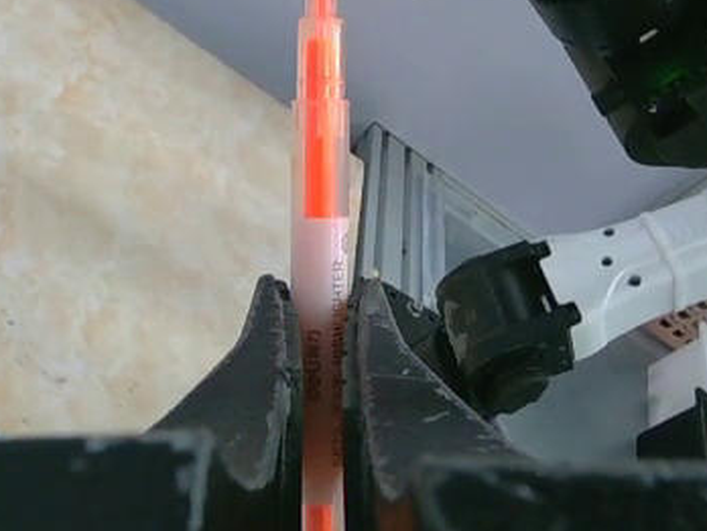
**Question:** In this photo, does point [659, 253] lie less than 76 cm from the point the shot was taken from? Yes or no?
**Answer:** Yes

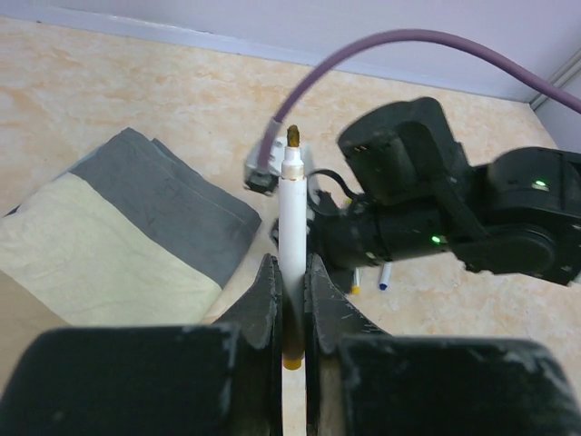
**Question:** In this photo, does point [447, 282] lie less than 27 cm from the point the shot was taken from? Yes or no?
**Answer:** No

